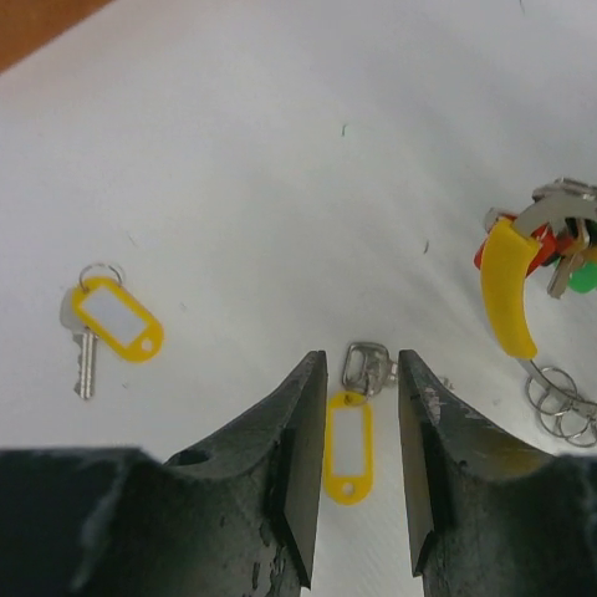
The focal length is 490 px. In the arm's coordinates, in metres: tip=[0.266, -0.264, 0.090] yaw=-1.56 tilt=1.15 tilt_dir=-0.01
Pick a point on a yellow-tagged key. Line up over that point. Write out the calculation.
Yellow-tagged key: at (107, 310)
Where the gripper would land: (355, 384)
Gap right in the image ≈ -0.116 m
Gap up in the image ≈ 0.034 m
Image right, in the arm's axes = (cos(yaw), sin(yaw)) = (cos(-1.56), sin(-1.56)) = (0.011, -1.000)
Image up, in the arm's axes = (-sin(yaw), cos(yaw)) = (1.000, 0.011)
Move = gap right × image right + gap up × image up = -0.116 × (0.011, -1.000) + 0.034 × (1.000, 0.011) = (0.033, 0.116) m
Goal = tip + move = (0.266, -0.264) + (0.033, 0.116) = (0.299, -0.148) m
Distance to move = √(0.033² + 0.116²) = 0.121 m
Lined up before the move (within 0.02 m)? 0.121 ≥ 0.02, so no
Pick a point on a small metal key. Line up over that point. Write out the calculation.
Small metal key: at (85, 338)
Where the gripper would land: (355, 384)
Gap right in the image ≈ -0.125 m
Gap up in the image ≈ 0.021 m
Image right, in the arm's axes = (cos(yaw), sin(yaw)) = (cos(-1.56), sin(-1.56)) = (0.011, -1.000)
Image up, in the arm's axes = (-sin(yaw), cos(yaw)) = (1.000, 0.011)
Move = gap right × image right + gap up × image up = -0.125 × (0.011, -1.000) + 0.021 × (1.000, 0.011) = (0.020, 0.125) m
Goal = tip + move = (0.266, -0.264) + (0.020, 0.125) = (0.286, -0.139) m
Distance to move = √(0.020² + 0.125²) = 0.127 m
Lined up before the move (within 0.02 m)? 0.127 ≥ 0.02, so no
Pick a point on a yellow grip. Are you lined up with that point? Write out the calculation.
Yellow grip: at (508, 254)
Where the gripper would land: (355, 384)
Gap right in the image ≈ 0.054 m
Gap up in the image ≈ 0.041 m
Image right, in the arm's axes = (cos(yaw), sin(yaw)) = (cos(-1.56), sin(-1.56)) = (0.011, -1.000)
Image up, in the arm's axes = (-sin(yaw), cos(yaw)) = (1.000, 0.011)
Move = gap right × image right + gap up × image up = 0.054 × (0.011, -1.000) + 0.041 × (1.000, 0.011) = (0.042, -0.054) m
Goal = tip + move = (0.266, -0.264) + (0.042, -0.054) = (0.308, -0.318) m
Distance to move = √(0.042² + (-0.054)²) = 0.068 m
Lined up (within 0.02 m)? 0.068 ≥ 0.02, so no
